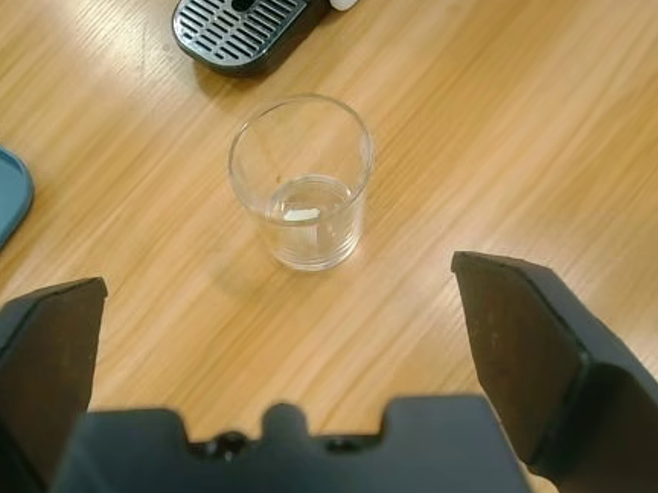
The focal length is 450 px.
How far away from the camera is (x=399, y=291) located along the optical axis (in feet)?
0.950

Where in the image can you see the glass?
(302,183)

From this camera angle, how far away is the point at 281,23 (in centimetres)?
33.4

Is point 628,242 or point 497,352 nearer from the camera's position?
point 497,352

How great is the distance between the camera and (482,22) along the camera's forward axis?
0.357 m

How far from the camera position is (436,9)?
0.363 meters

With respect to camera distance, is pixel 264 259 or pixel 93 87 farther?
pixel 93 87

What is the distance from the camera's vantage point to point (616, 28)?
0.349 m

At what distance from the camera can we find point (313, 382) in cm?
27.1

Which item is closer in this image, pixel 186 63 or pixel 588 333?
pixel 588 333

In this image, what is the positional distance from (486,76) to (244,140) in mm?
189

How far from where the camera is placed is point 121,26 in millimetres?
378

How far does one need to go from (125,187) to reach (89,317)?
0.244m

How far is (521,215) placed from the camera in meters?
0.304

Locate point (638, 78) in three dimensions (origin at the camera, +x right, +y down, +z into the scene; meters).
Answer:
(0.202, -0.108, 0.334)

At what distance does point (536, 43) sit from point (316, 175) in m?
0.178

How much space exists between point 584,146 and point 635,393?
0.283m

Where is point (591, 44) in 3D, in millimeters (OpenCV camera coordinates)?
(176, -134, 345)
